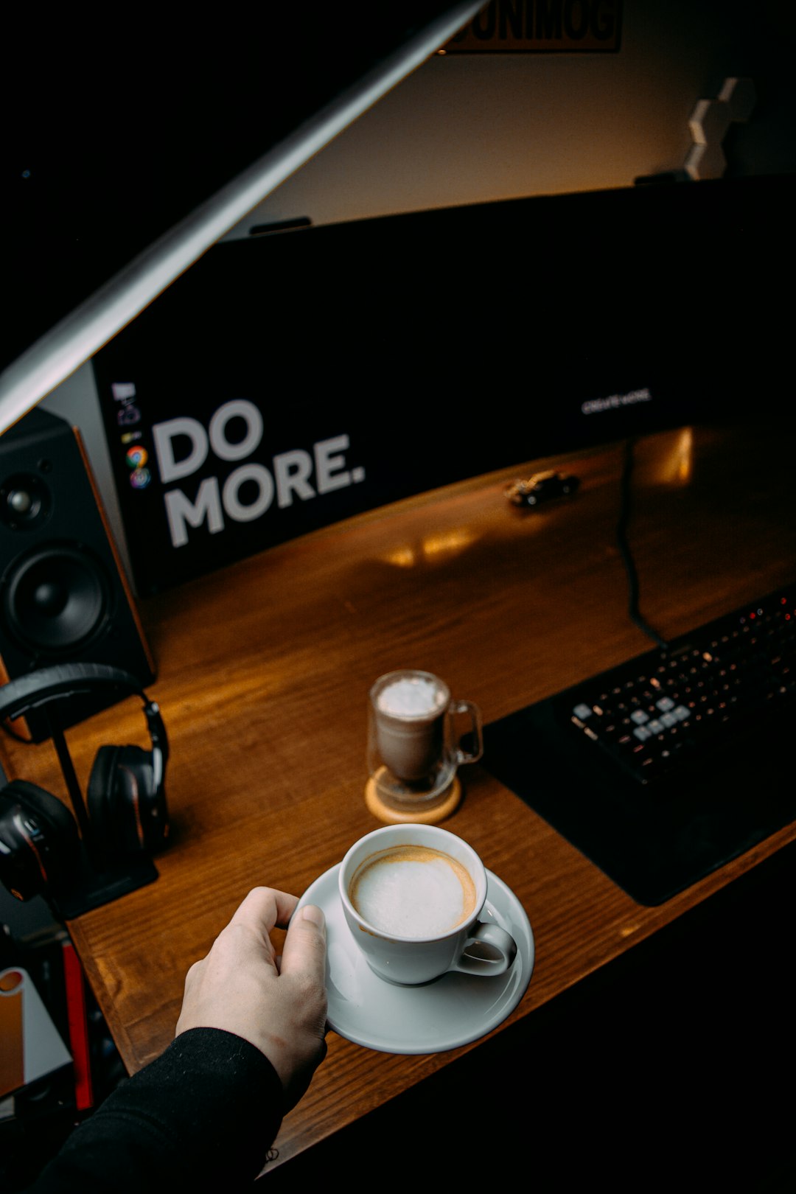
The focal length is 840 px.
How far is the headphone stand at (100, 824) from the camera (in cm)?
73.2
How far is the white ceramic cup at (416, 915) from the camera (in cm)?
59.9
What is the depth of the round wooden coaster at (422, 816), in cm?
79.3
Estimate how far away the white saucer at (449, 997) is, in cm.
59.8
